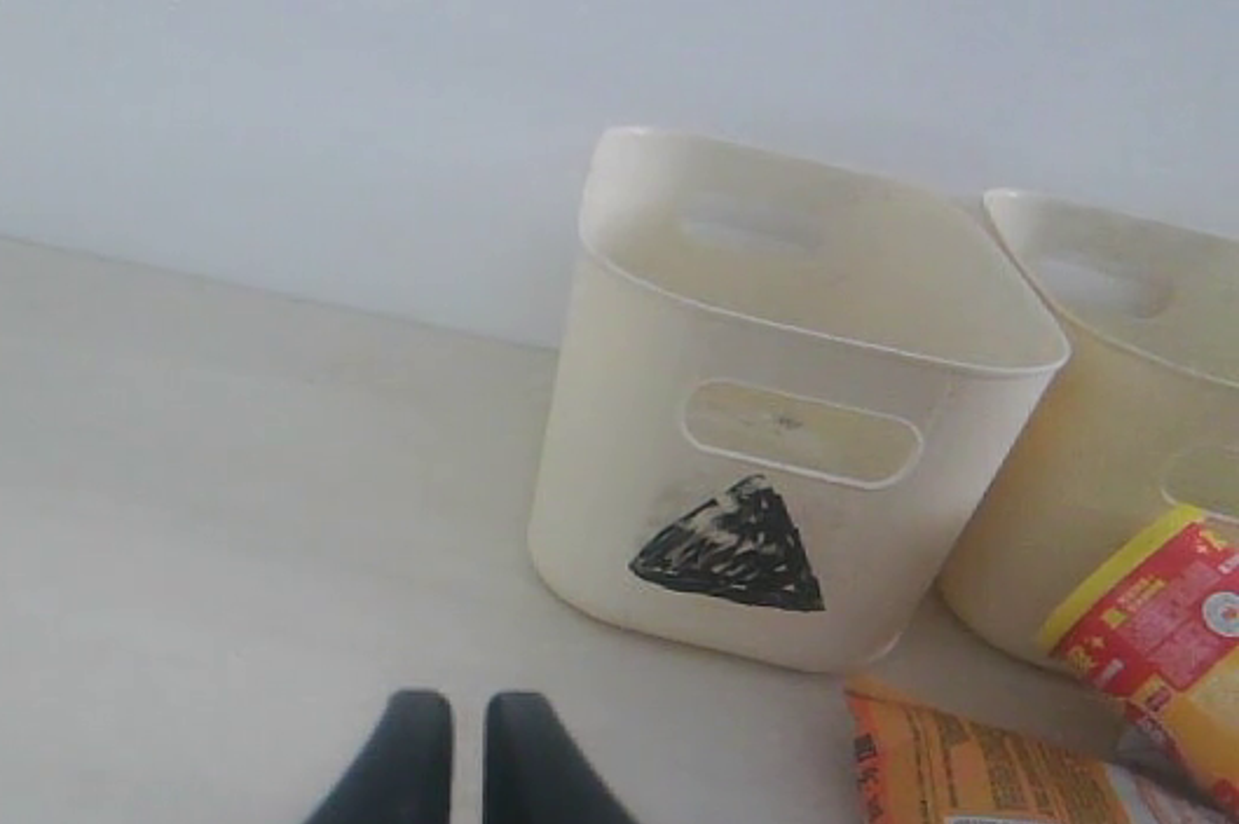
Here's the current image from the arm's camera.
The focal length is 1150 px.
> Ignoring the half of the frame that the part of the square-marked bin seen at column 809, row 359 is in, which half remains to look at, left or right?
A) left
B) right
A)
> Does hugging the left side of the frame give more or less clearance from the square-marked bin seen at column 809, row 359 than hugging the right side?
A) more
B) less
A)
